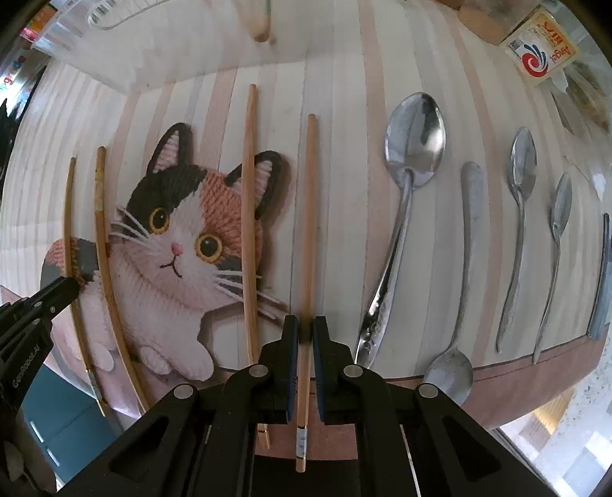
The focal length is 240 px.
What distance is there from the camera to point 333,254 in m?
0.116

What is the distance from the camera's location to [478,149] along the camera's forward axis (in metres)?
0.110

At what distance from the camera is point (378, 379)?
2.77 inches

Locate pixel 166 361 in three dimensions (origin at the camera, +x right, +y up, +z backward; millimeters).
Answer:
(-86, -68, -119)

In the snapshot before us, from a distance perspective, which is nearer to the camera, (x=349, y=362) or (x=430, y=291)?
(x=349, y=362)

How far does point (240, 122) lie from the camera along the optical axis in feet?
0.371

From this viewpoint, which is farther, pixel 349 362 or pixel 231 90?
pixel 231 90

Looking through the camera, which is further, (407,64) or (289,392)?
(407,64)

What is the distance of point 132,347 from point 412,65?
0.829 feet

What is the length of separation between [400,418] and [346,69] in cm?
16.5

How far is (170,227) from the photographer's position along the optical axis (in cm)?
11.6

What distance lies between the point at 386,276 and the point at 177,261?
0.355 feet

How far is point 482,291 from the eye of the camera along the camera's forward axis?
11.5 cm

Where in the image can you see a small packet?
(538,56)

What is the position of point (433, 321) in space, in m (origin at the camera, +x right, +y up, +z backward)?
(0.070, -0.039, -0.116)

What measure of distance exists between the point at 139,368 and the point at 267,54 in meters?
0.215

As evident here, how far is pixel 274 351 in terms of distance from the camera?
92 millimetres

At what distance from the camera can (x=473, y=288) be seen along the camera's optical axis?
115 mm
